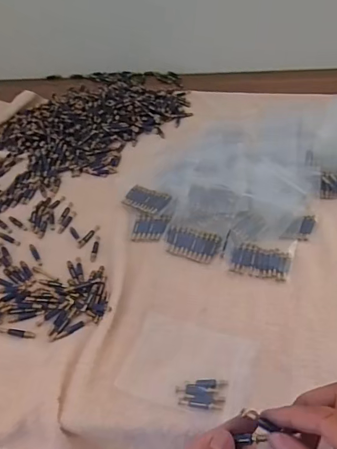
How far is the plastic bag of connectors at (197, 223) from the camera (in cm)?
51.2
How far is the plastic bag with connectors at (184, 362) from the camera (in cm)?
38.3
